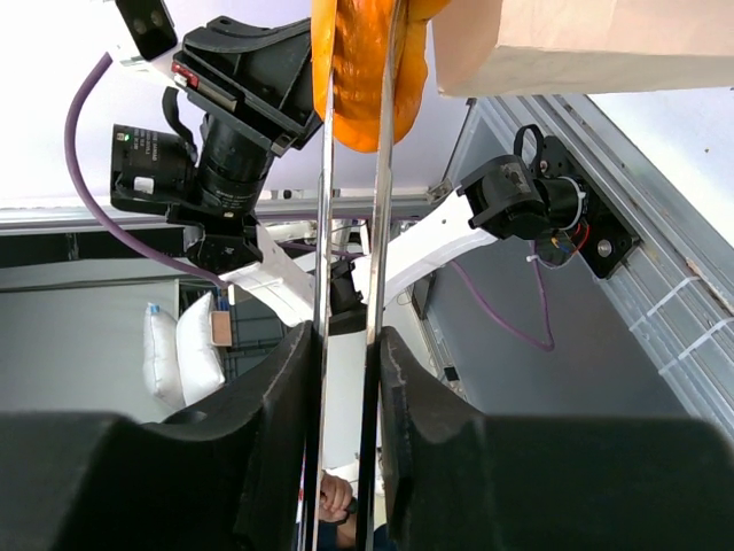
estimated 3D distance, the surface at <606, 202> to the surface at <709, 394> = 222 millimetres
the surface at <709, 394> camera range = 419 millimetres
nearest pick (the surface at <606, 202>, the surface at <307, 28>) = The surface at <307, 28>
range to the surface at <25, 207> = 710 millimetres
the surface at <680, 320> observed depth = 443 millimetres
more remote of the surface at <680, 402> and the surface at <410, 180> = The surface at <410, 180>
